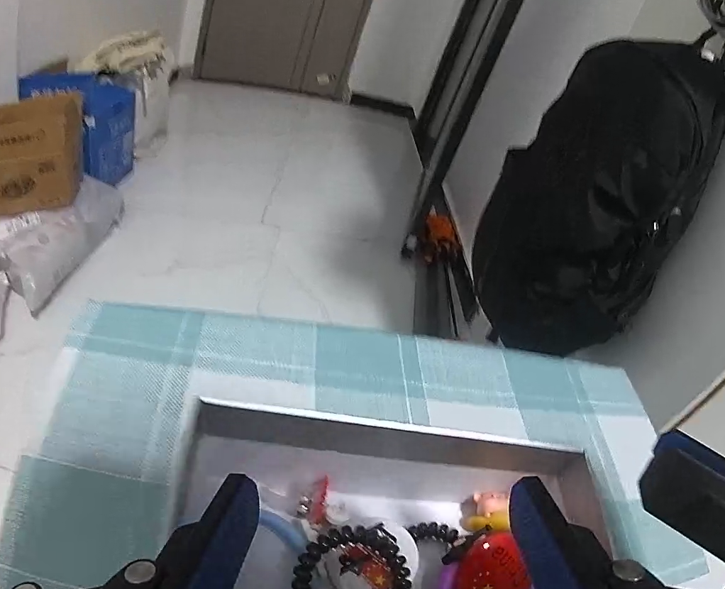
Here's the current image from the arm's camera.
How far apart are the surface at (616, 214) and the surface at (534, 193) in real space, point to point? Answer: Just about 124 millimeters.
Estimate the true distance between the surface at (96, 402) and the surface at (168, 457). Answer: About 55 millimeters.
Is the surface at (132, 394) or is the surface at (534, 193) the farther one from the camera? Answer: The surface at (534, 193) lies farther out.
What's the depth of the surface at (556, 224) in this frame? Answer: About 466 millimeters from the camera.
